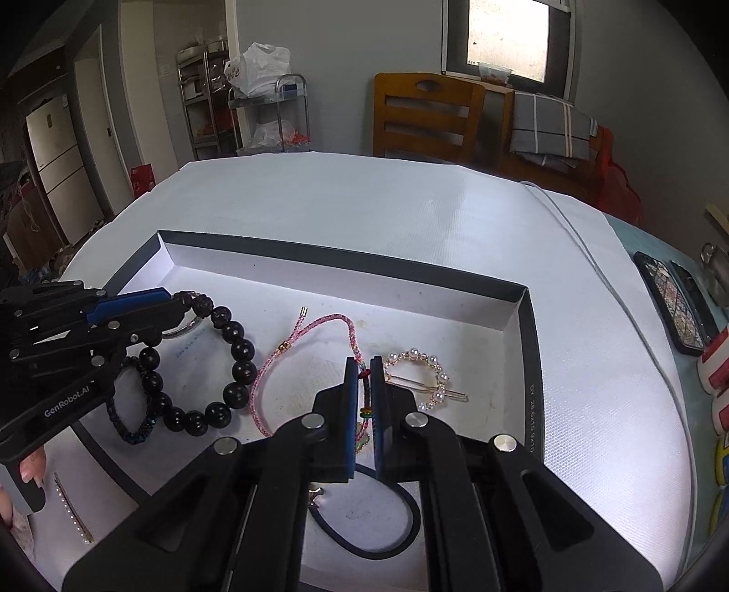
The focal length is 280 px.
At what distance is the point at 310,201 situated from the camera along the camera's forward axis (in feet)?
0.98

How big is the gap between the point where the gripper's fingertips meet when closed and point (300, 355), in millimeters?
49

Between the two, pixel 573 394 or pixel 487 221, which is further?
pixel 487 221

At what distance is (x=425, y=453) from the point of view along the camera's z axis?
6.5 cm

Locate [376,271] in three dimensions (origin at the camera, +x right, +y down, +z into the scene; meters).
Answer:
(0.009, -0.016, 0.169)

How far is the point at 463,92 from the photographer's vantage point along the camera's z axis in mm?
719

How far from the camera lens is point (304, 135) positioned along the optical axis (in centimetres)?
103.5

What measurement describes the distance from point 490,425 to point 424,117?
103.5 cm

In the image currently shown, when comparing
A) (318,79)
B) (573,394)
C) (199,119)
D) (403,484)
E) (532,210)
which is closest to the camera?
(403,484)

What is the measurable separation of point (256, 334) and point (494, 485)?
6.22 inches

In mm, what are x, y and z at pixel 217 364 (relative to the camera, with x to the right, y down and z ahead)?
(-90, 41, 156)

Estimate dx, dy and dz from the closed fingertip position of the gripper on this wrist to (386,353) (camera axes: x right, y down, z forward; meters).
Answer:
(0.014, -0.005, 0.033)

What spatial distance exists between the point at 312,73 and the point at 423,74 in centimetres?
43.8

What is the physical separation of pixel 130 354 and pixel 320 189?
0.27m

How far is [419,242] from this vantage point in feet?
0.79

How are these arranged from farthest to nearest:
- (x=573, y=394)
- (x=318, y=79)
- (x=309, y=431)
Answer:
(x=318, y=79)
(x=573, y=394)
(x=309, y=431)

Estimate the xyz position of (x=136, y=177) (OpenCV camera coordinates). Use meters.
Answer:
(-1.709, -0.922, 1.458)

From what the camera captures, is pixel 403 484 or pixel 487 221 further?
pixel 487 221

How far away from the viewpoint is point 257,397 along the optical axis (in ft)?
0.47

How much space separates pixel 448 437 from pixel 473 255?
0.19m

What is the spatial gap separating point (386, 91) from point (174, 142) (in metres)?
1.93

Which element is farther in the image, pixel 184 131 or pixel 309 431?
pixel 184 131

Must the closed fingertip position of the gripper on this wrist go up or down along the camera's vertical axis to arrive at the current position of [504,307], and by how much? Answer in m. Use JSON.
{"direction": "up", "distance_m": 0.031}

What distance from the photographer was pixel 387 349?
164mm

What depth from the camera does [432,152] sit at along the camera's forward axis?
912 millimetres

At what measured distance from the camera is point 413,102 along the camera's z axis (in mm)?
843

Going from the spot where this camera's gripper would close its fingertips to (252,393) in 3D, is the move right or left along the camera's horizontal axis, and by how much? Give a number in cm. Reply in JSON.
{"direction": "left", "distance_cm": 6.1}
